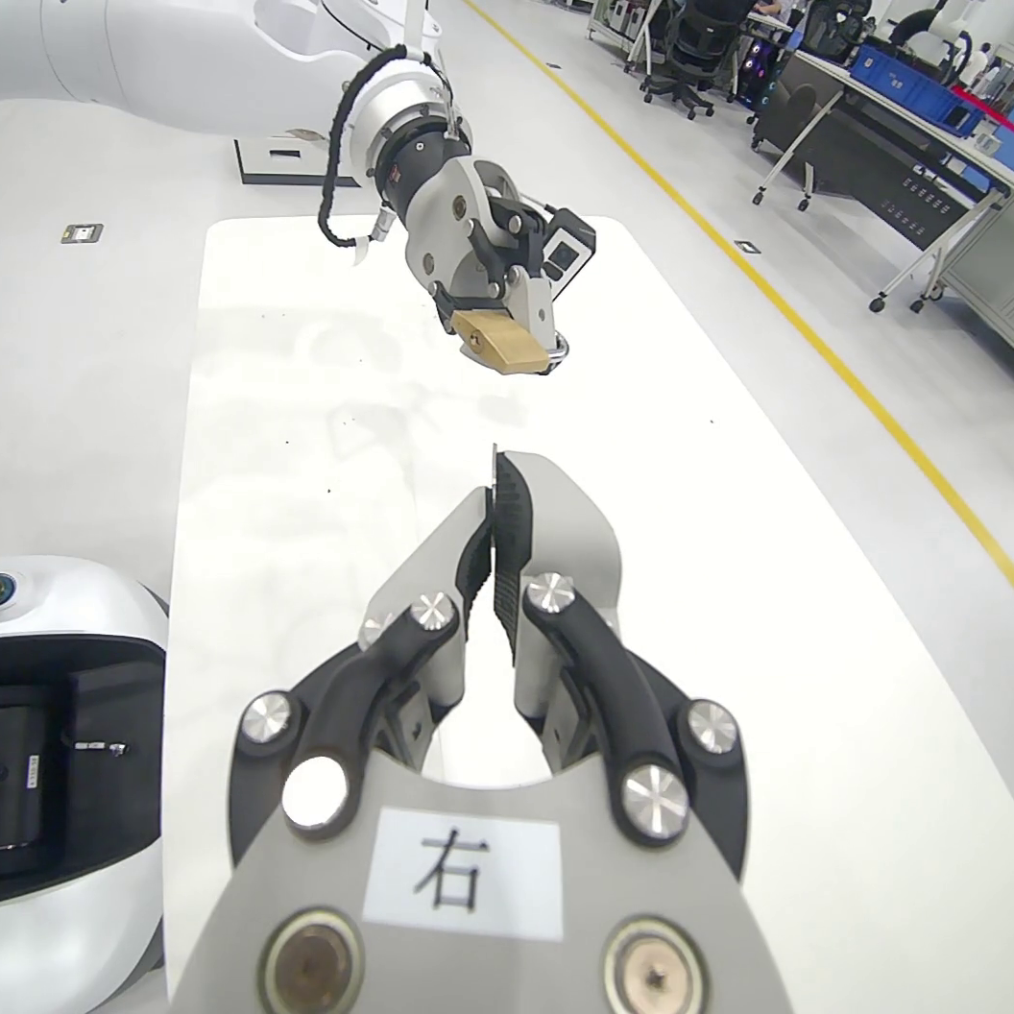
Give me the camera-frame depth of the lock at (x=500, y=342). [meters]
0.225 m
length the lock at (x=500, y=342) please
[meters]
0.054 m
